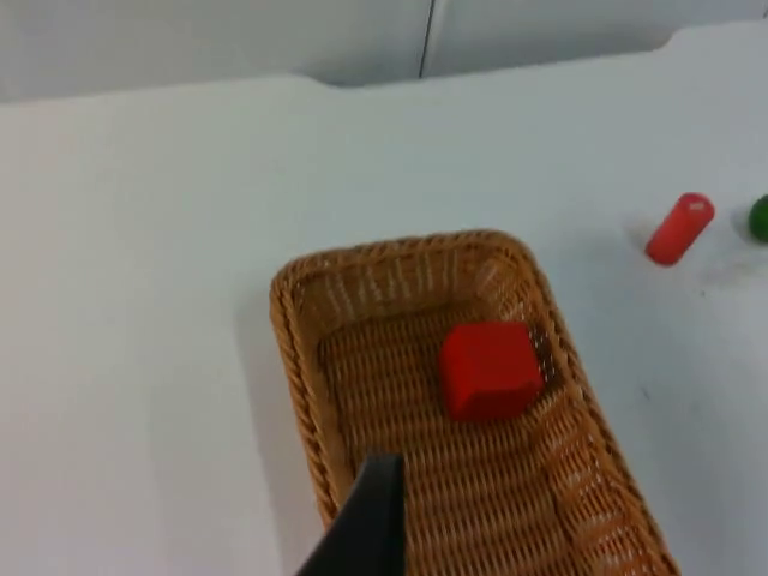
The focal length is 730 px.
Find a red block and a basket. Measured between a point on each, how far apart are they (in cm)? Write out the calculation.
Red block: pixel (489, 365), depth ≈ 46.8 cm
Basket: pixel (532, 492), depth ≈ 48.1 cm
Gap across the image ≈ 8.9 cm
Depth gap = 48.1 - 46.8 = 1.3 cm
Straight-line distance = sqrt(gap across the image^2 + depth gap^2) = sqrt(8.9^2 + 1.3^2) = 9.0 cm
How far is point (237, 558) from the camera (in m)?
0.447
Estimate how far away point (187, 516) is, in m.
0.457
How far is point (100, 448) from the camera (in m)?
0.474
